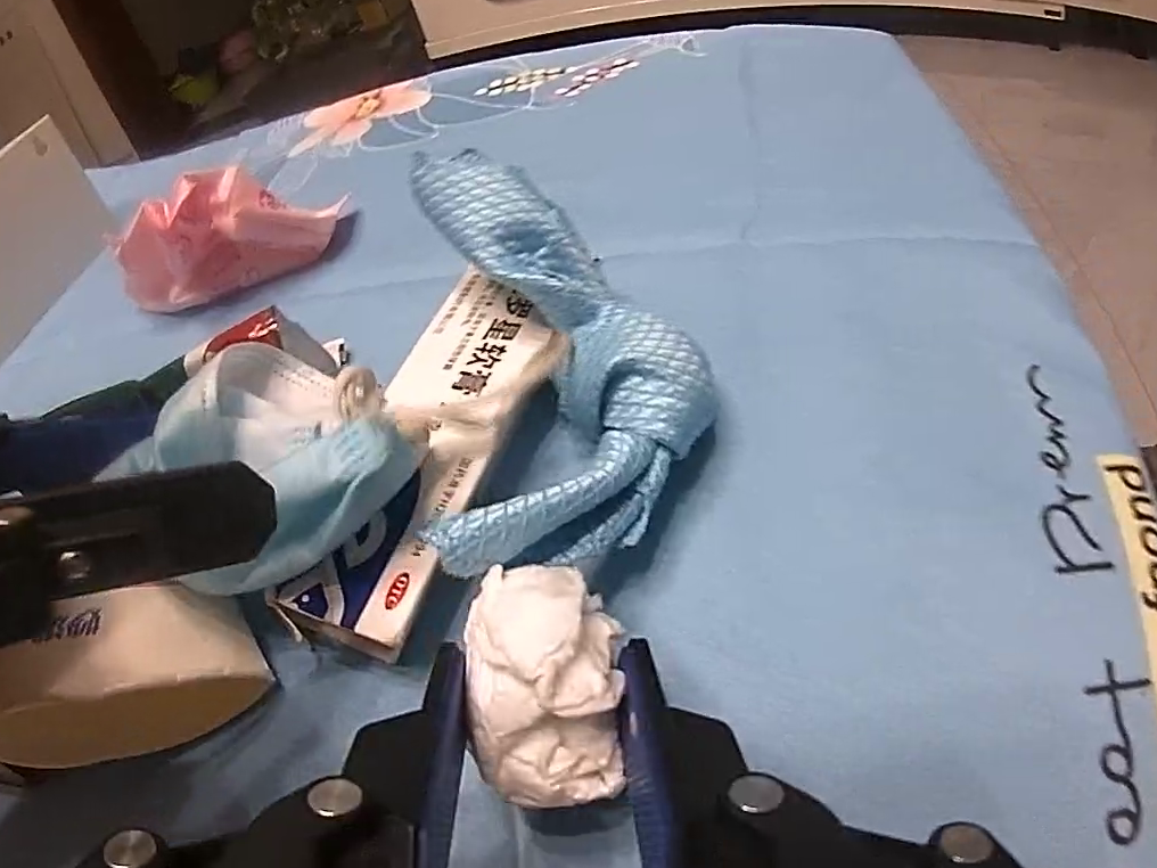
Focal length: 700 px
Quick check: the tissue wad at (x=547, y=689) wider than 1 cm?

yes

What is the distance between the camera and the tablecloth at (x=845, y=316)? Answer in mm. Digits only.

194

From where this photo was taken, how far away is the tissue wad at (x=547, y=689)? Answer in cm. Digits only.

10.2

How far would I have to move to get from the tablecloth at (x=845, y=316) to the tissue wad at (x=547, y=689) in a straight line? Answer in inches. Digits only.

6.0

